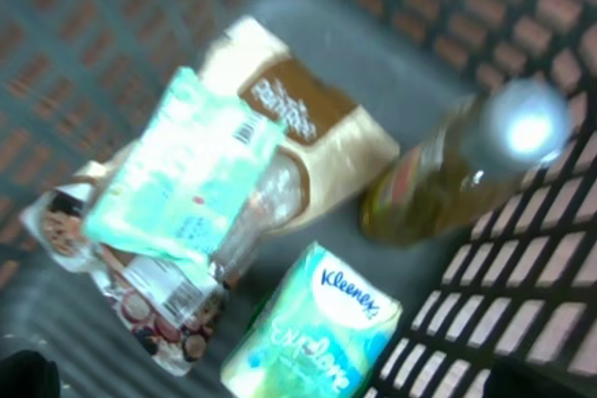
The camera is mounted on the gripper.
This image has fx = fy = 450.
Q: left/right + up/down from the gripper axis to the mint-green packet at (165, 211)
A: left 5.6 cm, down 3.7 cm
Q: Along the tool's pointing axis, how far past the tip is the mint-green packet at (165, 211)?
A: 16.3 cm
